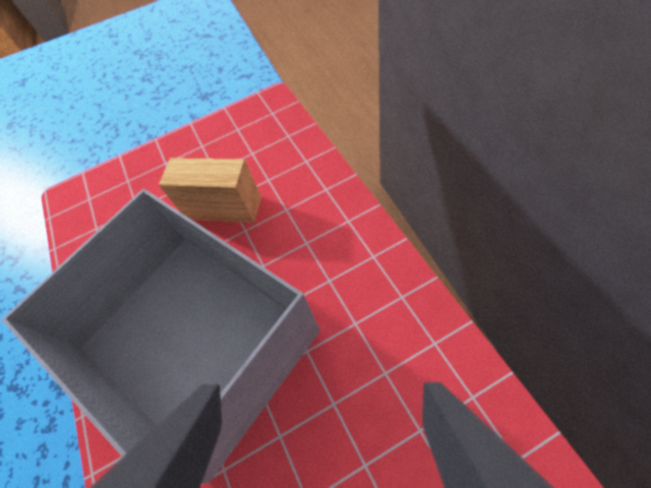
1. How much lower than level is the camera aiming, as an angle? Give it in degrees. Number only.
59
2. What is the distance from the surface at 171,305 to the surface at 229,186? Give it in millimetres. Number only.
124
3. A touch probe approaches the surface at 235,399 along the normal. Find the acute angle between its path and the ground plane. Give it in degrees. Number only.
0
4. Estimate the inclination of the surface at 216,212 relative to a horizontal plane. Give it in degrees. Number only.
90
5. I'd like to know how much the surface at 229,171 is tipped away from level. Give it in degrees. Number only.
0
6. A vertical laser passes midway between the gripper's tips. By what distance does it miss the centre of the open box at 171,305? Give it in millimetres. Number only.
163
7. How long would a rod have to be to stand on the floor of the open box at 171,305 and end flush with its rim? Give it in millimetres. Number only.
81
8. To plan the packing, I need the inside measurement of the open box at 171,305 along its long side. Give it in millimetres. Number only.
169
